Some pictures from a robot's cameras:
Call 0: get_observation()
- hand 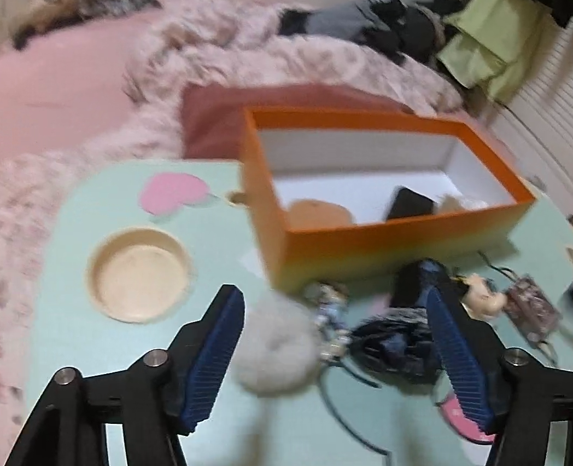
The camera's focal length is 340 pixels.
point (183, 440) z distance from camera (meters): 0.143
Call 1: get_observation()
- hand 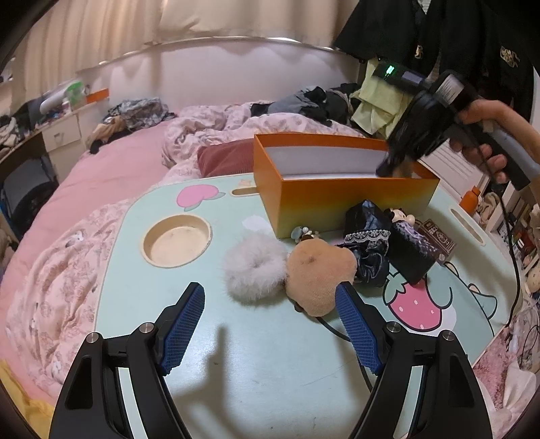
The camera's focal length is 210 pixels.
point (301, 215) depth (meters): 0.192
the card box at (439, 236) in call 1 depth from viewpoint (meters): 0.197
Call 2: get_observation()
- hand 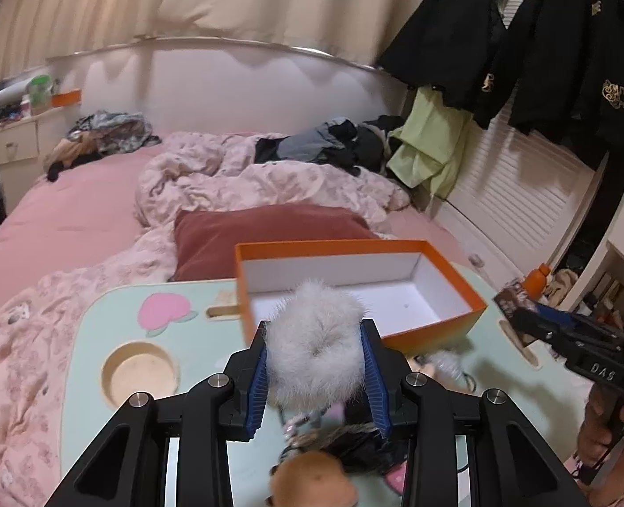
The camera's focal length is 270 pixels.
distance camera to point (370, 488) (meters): 0.150
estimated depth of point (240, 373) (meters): 0.077
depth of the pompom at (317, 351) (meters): 0.094
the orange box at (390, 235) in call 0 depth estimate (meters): 0.210
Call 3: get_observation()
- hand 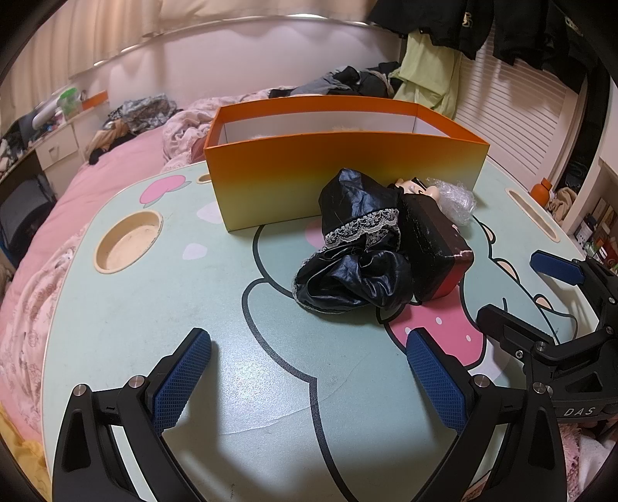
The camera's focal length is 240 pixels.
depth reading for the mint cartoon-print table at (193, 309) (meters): 0.124
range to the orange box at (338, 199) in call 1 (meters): 0.188
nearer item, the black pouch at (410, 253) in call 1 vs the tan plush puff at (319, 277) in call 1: tan plush puff
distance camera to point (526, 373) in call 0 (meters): 0.059
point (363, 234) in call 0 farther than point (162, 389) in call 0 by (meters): 0.130
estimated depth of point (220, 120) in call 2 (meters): 1.288
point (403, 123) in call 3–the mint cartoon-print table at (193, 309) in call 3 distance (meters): 0.294
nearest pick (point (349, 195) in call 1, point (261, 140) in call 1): point (349, 195) in call 1
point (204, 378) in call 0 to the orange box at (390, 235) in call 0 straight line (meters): 0.161
